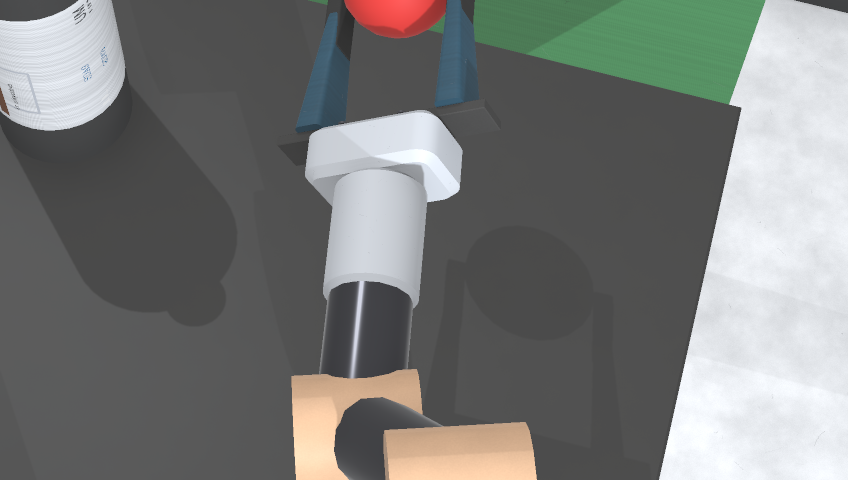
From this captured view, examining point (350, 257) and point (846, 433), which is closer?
point (350, 257)

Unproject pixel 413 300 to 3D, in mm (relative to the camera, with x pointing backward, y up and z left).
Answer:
(-832, -30, 5)

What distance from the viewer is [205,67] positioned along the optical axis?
3.698 feet

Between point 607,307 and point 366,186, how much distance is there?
265 mm

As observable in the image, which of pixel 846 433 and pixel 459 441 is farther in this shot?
pixel 846 433

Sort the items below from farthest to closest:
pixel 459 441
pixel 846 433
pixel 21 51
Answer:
pixel 846 433 > pixel 21 51 > pixel 459 441

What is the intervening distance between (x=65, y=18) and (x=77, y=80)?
0.062 metres

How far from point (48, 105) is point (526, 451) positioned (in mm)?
468

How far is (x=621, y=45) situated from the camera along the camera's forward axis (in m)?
1.438

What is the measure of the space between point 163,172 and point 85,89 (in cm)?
8.6

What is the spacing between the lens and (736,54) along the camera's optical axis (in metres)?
1.406

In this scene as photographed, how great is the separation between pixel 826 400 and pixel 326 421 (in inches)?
40.42

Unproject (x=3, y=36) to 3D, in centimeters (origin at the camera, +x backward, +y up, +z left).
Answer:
(-96.6, 11.8, 24.3)

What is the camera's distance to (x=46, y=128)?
105.0 centimetres

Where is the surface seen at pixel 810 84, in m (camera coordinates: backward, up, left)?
(-1.877, 0.175, -0.435)

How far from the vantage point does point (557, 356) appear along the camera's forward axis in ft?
3.388

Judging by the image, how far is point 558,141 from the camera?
1108 mm

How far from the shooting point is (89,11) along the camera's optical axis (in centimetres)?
97.7

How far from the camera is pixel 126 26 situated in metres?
1.141

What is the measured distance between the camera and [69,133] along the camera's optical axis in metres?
1.058

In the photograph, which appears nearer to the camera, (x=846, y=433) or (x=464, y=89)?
(x=464, y=89)

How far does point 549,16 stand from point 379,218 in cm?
64.1

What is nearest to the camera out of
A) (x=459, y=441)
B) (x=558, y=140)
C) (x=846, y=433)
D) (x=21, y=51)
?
(x=459, y=441)
